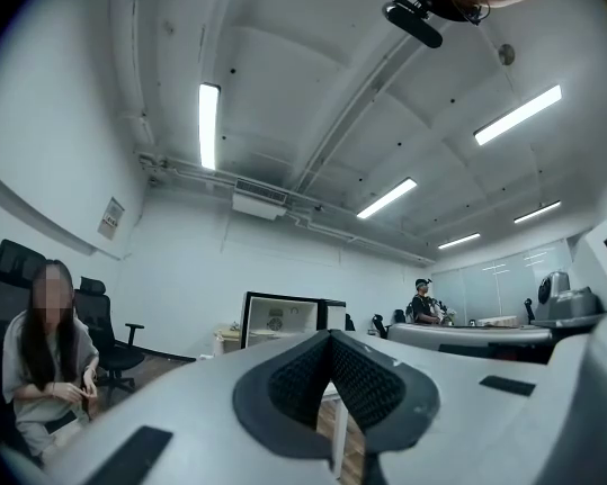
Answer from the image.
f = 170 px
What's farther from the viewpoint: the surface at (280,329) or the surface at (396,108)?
the surface at (396,108)
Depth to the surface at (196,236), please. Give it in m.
2.83 m
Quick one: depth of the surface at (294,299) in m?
0.85 m
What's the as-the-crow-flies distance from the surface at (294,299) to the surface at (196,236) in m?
2.75 m
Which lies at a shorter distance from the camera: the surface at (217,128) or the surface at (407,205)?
the surface at (217,128)
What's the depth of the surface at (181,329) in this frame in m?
2.30 m
